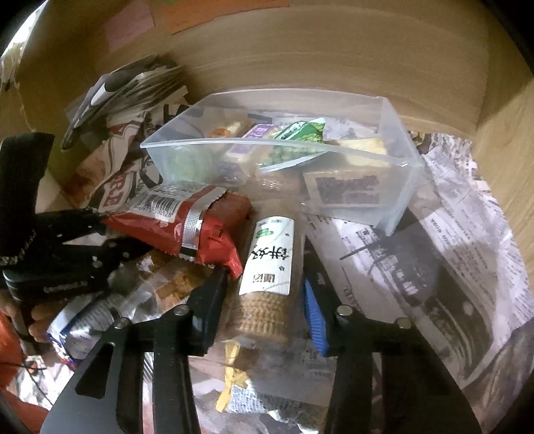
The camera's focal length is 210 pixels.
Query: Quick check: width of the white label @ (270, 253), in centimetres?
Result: 2.4 cm.
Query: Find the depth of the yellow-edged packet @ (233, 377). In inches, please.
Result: 3.9 in.
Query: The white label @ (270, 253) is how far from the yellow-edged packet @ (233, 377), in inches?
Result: 3.3 in.
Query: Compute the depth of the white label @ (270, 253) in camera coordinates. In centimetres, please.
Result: 10.7 cm.
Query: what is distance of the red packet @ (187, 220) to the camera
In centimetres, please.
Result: 11.7 cm.
